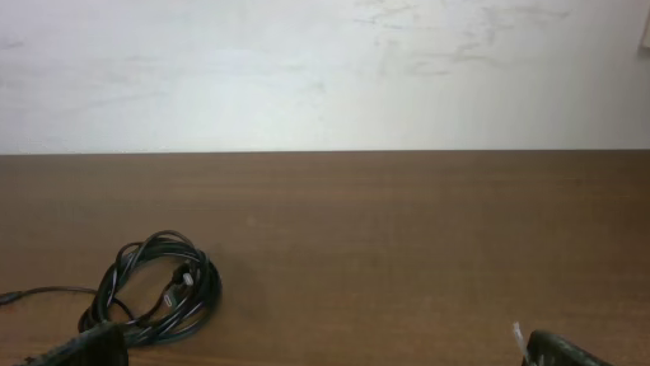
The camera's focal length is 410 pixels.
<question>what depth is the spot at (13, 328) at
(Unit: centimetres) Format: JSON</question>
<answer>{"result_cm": 33.8}</answer>
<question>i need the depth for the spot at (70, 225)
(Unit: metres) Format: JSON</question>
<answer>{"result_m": 0.481}</answer>
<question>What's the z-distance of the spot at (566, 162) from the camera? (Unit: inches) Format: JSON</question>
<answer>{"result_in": 22.2}</answer>
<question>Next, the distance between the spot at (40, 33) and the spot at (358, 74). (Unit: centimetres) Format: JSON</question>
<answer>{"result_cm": 46.0}</answer>
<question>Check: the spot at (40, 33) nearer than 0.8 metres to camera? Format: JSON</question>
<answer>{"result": true}</answer>
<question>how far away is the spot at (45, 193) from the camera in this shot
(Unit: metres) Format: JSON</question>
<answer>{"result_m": 0.558}</answer>
